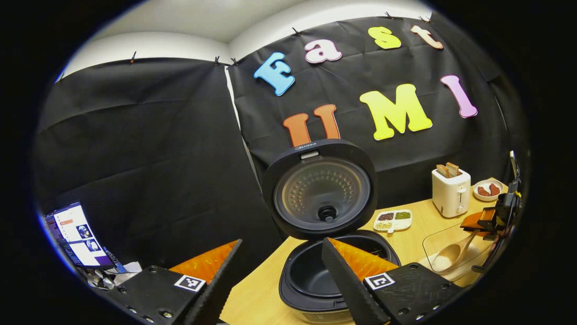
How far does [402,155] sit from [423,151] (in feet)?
0.389

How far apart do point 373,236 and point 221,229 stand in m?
0.805

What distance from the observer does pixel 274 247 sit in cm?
105.7

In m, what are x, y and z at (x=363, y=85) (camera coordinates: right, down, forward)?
(0.382, -0.454, 0.710)

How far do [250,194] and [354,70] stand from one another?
3.409ft

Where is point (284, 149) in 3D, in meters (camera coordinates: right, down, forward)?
(-0.024, -0.082, 0.954)

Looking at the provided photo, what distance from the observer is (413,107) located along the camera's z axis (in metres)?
0.593

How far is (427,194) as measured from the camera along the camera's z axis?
59.7 centimetres

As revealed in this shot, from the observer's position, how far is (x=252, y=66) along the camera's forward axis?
3.203 feet

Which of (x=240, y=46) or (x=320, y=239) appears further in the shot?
(x=240, y=46)

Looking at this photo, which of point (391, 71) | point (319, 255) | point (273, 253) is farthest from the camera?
point (391, 71)

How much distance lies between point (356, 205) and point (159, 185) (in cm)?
81.2

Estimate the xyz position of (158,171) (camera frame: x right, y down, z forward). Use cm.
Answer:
(-62.1, 4.3, 61.9)

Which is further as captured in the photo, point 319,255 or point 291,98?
point 291,98

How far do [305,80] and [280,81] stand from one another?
0.524 feet

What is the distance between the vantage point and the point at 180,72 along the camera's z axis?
0.712 meters

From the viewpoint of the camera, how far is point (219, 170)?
0.882 metres

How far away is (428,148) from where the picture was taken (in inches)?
22.83

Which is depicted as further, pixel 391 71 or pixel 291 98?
pixel 291 98

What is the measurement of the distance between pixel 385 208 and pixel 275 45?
4.280 feet

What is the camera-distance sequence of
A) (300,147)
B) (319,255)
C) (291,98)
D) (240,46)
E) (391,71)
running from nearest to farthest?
(300,147), (319,255), (391,71), (291,98), (240,46)

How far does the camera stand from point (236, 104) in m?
1.038

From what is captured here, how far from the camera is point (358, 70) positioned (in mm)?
708
